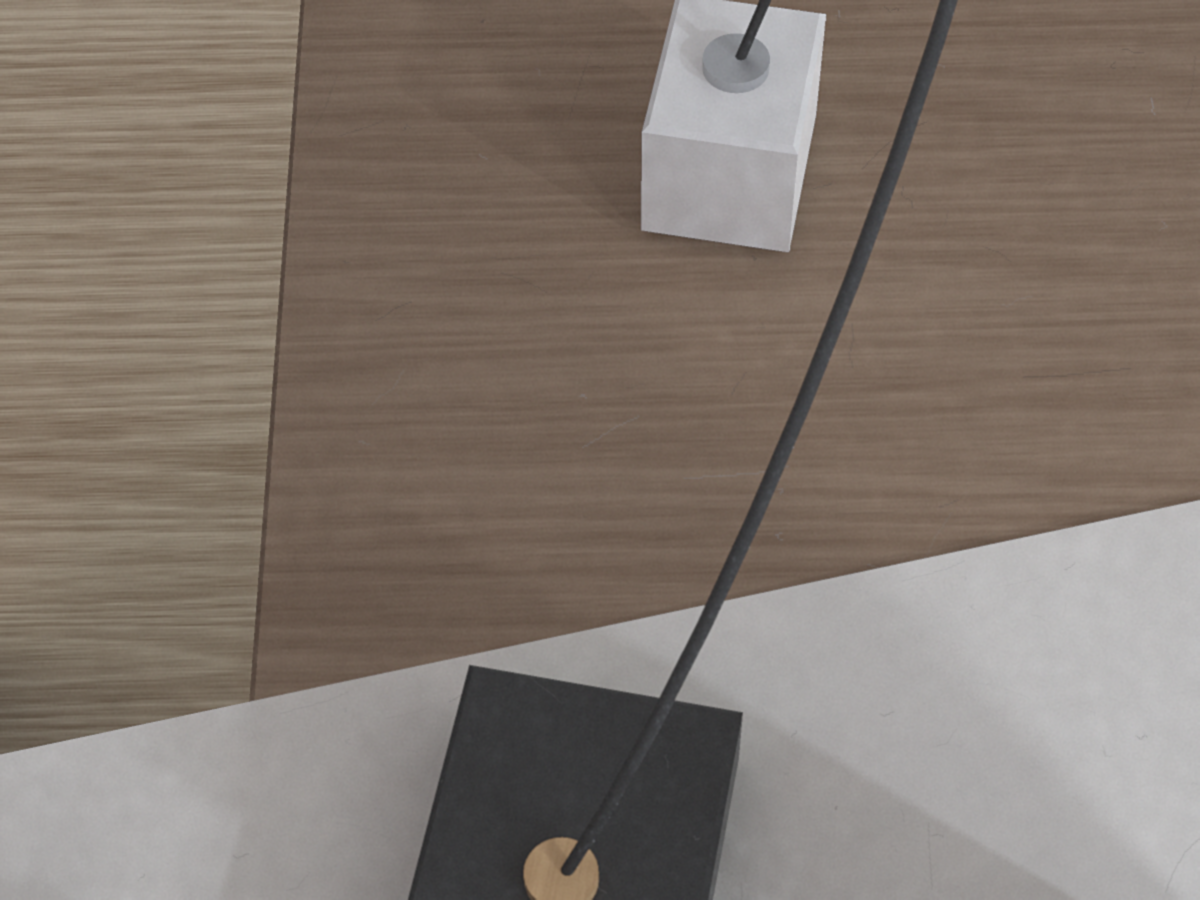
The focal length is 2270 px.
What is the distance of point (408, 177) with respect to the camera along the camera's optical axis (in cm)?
82.9

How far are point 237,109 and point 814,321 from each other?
47.88 inches

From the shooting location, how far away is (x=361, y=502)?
0.753 metres

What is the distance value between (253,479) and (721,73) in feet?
3.296

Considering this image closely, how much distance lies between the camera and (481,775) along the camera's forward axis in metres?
0.656

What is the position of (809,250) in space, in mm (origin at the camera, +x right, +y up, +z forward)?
(75, 71, 809)

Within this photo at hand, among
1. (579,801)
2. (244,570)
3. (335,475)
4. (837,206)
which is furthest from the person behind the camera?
(244,570)

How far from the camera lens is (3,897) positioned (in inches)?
26.58

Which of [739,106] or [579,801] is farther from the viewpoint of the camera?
[739,106]

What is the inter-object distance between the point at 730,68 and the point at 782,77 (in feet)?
0.061

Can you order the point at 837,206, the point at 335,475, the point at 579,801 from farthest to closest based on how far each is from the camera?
the point at 837,206
the point at 335,475
the point at 579,801

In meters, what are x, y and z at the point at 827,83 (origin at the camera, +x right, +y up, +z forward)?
(0.085, 0.138, 0.852)

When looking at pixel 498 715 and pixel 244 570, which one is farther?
pixel 244 570

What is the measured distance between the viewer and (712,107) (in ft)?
2.519

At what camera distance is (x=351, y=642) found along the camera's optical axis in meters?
0.724

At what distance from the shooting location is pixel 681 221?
800 millimetres

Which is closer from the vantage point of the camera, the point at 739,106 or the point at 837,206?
the point at 739,106

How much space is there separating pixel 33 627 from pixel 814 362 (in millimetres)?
1216

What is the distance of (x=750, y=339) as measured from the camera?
787 mm

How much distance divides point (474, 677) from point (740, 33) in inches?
10.04

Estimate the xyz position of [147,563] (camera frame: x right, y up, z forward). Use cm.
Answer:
(-33.4, -8.4, 167.6)

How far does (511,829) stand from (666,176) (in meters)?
0.248

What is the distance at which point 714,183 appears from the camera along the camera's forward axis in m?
0.779
